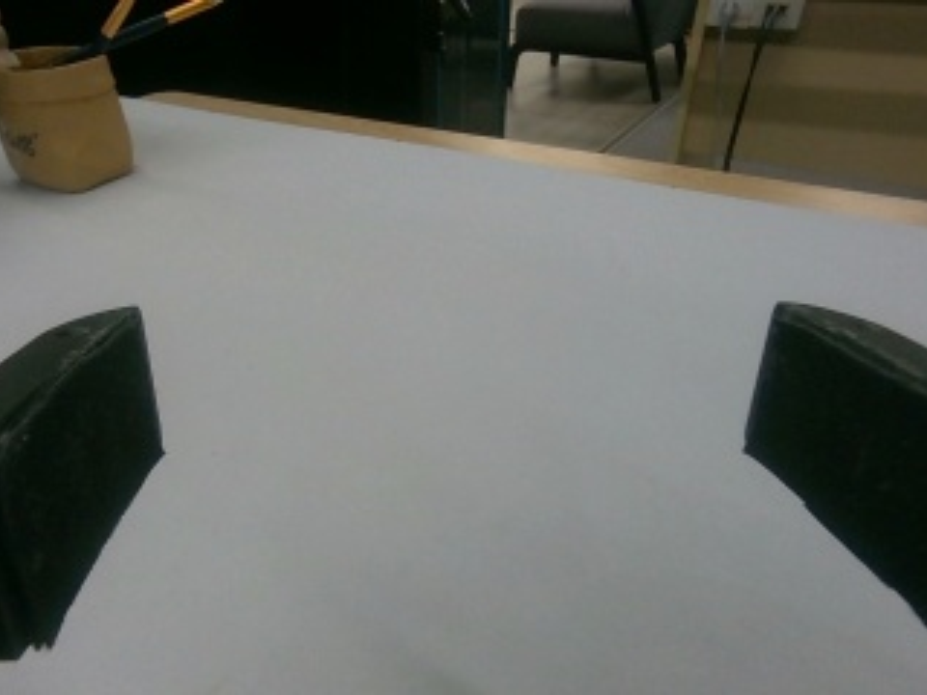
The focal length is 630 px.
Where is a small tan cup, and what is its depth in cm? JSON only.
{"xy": [65, 137], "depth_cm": 39.4}
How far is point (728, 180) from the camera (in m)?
0.437
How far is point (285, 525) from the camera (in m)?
0.185
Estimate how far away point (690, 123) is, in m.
1.435
